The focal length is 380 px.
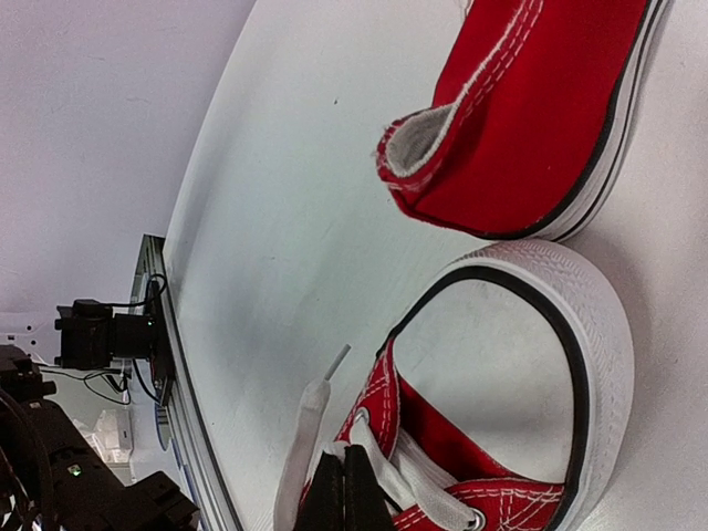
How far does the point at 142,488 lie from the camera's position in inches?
5.53

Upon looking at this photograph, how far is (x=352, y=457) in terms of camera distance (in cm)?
8.3

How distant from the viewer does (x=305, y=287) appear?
23.4cm

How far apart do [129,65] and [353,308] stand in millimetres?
483

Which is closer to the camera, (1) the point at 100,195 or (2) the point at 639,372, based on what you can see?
(2) the point at 639,372

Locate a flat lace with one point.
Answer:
(304, 431)

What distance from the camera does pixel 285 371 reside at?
0.242 metres

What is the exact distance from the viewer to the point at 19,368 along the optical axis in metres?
0.183

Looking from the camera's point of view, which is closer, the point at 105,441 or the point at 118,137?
the point at 118,137

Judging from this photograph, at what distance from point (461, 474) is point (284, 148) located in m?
0.257

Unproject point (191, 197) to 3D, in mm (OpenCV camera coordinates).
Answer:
(-211, -95, 490)

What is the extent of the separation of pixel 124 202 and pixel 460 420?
604 millimetres

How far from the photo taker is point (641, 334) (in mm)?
90

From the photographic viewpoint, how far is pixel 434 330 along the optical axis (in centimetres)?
9.9

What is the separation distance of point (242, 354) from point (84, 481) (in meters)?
0.167

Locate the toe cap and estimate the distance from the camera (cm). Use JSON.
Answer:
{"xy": [509, 371], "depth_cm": 8.1}

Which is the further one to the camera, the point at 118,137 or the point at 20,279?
the point at 20,279

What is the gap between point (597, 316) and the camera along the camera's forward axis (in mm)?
72

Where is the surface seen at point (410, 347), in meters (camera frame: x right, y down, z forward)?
(0.018, 0.023, 0.105)
